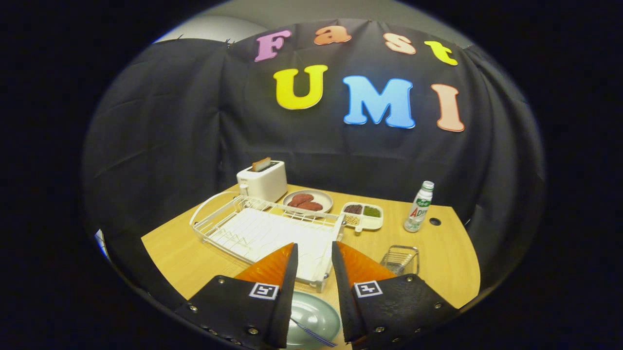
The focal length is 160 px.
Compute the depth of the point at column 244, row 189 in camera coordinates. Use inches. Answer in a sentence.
Looking through the camera, the point at column 244, row 189 is about 20.5 in away.
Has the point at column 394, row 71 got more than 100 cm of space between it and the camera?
no
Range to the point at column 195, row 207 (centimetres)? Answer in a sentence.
From where the picture was taken, the point at column 195, row 207 is about 58.2 cm away.
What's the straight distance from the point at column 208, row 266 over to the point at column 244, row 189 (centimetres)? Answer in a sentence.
The distance separating the point at column 208, row 266 and the point at column 244, row 189 is roughly 32.3 cm.
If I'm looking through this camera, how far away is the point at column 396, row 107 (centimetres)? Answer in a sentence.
The distance from the camera to the point at column 396, row 107 is 59.8 cm.
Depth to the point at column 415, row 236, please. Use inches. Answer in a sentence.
The point at column 415, row 236 appears at a camera distance of 17.0 in.
